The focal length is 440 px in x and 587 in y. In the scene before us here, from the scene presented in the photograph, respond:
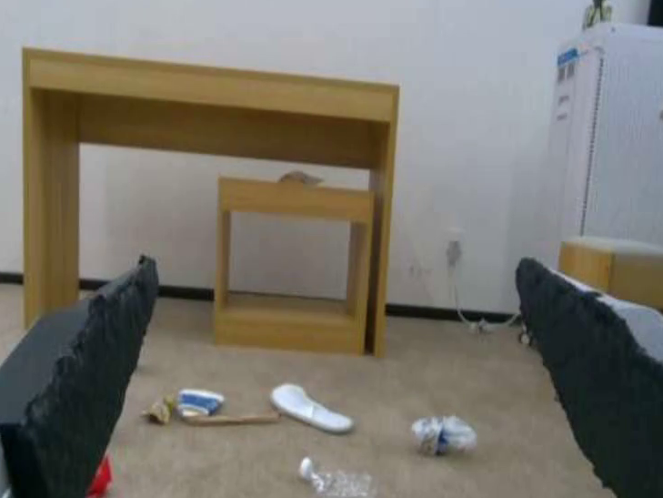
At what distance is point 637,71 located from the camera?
1.746 meters

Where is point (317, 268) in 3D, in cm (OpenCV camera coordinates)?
(-7.4, 7.8, 228.9)

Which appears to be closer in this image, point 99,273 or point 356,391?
point 356,391

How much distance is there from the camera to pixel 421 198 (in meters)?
2.337

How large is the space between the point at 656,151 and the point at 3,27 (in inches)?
114.42

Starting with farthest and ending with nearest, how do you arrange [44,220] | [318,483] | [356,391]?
[44,220] > [356,391] > [318,483]

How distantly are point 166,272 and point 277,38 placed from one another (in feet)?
3.442

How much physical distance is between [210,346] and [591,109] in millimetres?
1598

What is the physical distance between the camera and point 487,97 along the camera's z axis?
2.340m

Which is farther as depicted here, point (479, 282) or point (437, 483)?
point (479, 282)

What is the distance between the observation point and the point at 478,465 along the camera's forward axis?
106.0cm

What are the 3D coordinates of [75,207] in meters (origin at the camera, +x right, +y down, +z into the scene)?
(-1.144, -0.140, 1.897)

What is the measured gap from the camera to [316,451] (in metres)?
1.031

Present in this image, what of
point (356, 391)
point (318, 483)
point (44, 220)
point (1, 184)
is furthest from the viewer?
point (1, 184)

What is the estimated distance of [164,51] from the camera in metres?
2.153

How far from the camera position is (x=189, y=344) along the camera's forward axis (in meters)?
1.597

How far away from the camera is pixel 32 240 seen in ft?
5.092

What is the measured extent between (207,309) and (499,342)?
1371mm

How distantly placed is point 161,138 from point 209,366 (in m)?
0.873

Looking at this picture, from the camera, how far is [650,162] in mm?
1767

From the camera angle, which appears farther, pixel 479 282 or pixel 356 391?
pixel 479 282

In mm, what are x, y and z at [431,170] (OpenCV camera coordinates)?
(515, -301, 2333)

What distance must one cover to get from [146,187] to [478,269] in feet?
5.781
